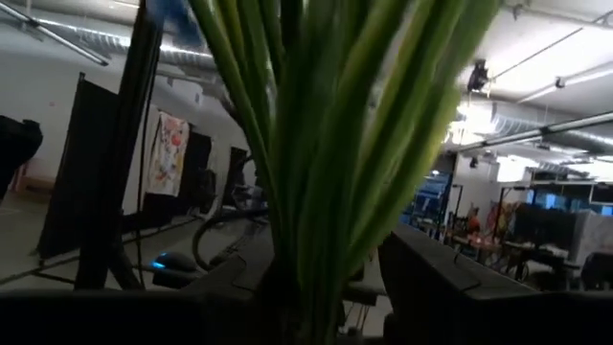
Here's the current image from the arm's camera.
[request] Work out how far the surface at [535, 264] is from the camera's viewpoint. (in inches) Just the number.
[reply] 149.3
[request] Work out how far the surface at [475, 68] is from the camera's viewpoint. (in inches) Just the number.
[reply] 144.8
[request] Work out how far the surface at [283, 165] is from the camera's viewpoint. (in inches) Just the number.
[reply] 3.5
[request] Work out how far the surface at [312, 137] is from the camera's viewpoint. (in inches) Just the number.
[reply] 3.4
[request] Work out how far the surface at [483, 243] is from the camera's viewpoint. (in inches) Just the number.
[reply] 166.1
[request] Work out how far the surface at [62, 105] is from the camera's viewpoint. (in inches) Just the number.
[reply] 177.2
